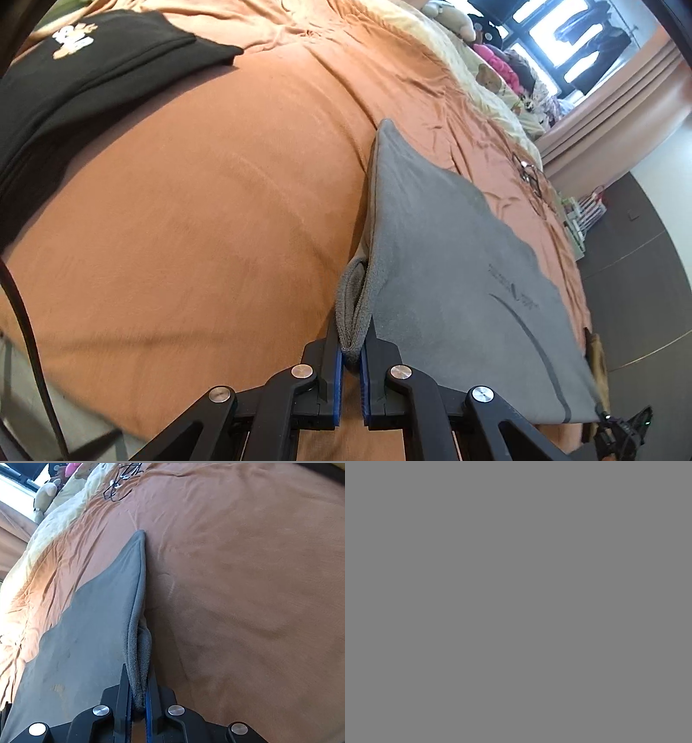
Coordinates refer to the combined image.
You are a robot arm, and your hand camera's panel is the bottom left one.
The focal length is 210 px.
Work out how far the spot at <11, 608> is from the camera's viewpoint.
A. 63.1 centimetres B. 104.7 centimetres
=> B
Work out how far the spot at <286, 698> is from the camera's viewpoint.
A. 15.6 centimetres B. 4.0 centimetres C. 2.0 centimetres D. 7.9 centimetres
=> A
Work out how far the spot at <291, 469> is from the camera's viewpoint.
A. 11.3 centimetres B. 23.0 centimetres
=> B
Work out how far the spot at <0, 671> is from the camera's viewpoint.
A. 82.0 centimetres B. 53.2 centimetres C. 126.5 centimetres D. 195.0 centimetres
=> A
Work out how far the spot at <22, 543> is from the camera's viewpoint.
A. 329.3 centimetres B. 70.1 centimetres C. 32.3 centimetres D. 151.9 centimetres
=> D
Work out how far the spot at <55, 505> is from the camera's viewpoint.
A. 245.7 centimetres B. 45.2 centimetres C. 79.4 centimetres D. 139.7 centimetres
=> D
